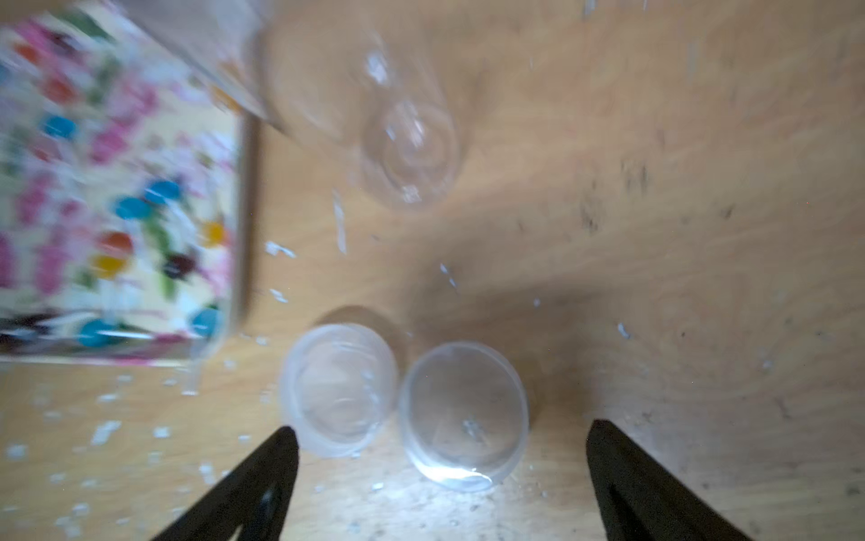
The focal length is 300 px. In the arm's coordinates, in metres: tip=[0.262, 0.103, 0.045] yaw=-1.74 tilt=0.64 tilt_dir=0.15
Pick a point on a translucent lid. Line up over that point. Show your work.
Translucent lid: pixel (464, 408)
Spot straight below the gripper: (460, 404)
Gap right in the image ≈ 0.001 m
Gap up in the image ≈ -0.002 m
Image right, in the arm's axes = (cos(yaw), sin(yaw)) = (cos(-1.74), sin(-1.74)) = (-0.168, -0.986)
Image up, in the arm's axes = (-sin(yaw), cos(yaw)) = (0.986, -0.168)
Move = gap right × image right + gap up × image up = 0.001 × (-0.168, -0.986) + (-0.002) × (0.986, -0.168) = (-0.002, -0.001) m
Target = tip + move = (0.262, 0.103) + (-0.002, -0.001) = (0.260, 0.102) m
Length of the move = √((-0.002)² + (-0.001)²) = 0.002 m
Lined up before moving (within 0.02 m)? 0.002 < 0.02, so yes
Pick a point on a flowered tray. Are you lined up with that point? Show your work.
Flowered tray: pixel (121, 186)
Spot straight below the gripper: (460, 404)
Gap right in the image ≈ -0.214 m
Gap up in the image ≈ 0.108 m
Image right, in the arm's axes = (cos(yaw), sin(yaw)) = (cos(-1.74), sin(-1.74)) = (-0.168, -0.986)
Image up, in the arm's axes = (-sin(yaw), cos(yaw)) = (0.986, -0.168)
Move = gap right × image right + gap up × image up = -0.214 × (-0.168, -0.986) + 0.108 × (0.986, -0.168) = (0.142, 0.193) m
Target = tip + move = (0.262, 0.103) + (0.142, 0.193) = (0.404, 0.296) m
Length of the move = √(0.142² + 0.193²) = 0.240 m
Lined up (within 0.02 m)? 0.240 ≥ 0.02, so no
